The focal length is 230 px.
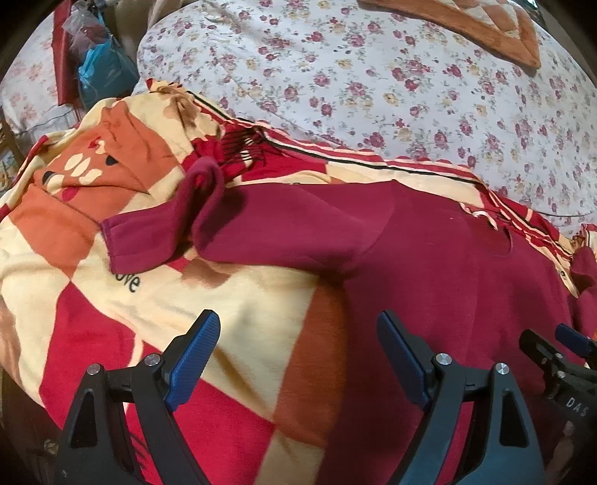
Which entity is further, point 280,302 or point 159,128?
point 159,128

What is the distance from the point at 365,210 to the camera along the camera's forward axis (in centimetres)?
23.0

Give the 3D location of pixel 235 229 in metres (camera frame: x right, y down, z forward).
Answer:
(-0.060, -0.020, 0.214)

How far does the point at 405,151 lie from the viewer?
1.029 ft

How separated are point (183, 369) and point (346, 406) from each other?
10.3cm

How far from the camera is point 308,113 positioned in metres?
0.33

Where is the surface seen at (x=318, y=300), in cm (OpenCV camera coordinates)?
(1.5, 3.9, 17.4)

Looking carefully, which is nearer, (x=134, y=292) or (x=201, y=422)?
(x=201, y=422)

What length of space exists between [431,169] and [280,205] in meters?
0.26

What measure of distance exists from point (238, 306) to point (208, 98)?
0.41 meters

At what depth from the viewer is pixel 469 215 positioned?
26.0cm

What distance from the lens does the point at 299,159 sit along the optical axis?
334mm

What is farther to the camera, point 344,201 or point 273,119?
point 273,119

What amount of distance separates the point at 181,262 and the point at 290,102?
30.4 cm

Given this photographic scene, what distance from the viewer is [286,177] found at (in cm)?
30.9

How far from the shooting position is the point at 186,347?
77 mm

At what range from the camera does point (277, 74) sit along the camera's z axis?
12.37 inches
